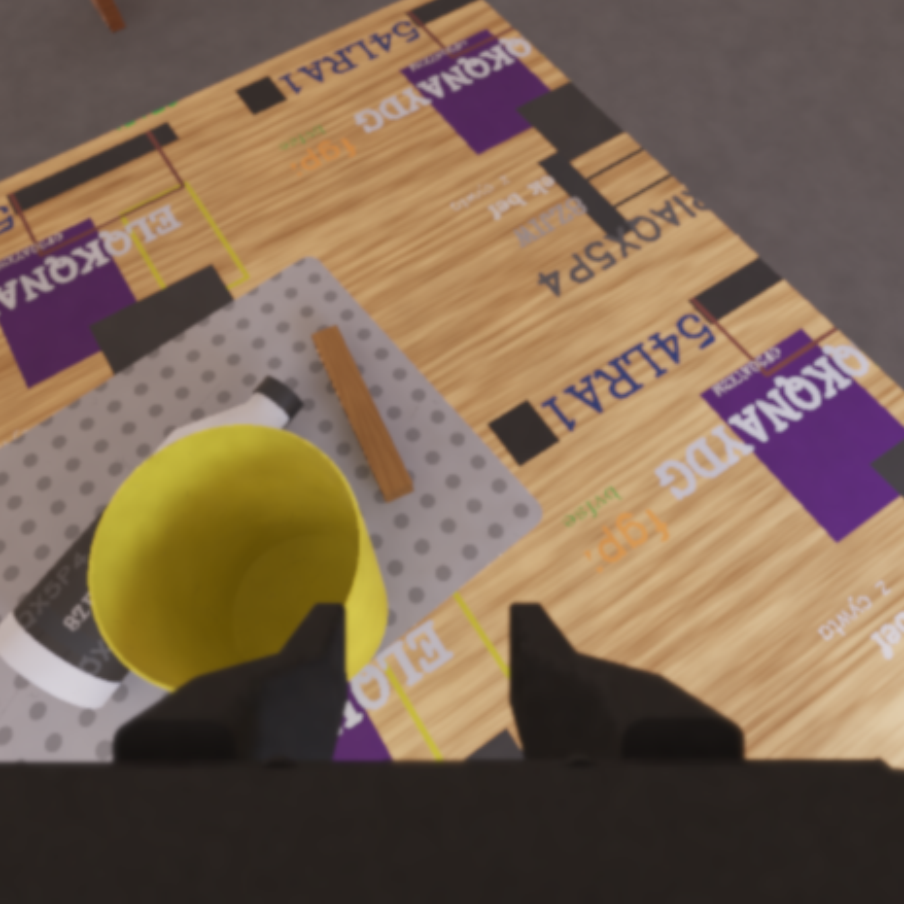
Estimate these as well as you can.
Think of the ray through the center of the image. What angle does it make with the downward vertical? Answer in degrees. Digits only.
22
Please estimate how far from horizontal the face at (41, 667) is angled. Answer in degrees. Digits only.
22
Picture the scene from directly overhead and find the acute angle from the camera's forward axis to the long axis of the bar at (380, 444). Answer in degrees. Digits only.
27
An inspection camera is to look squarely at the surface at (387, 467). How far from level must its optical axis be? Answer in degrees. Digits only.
89
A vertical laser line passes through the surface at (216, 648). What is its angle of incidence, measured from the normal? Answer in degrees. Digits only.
88
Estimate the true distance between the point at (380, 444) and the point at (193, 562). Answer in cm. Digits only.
13.6
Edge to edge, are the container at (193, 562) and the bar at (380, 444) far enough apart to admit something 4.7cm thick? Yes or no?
No.
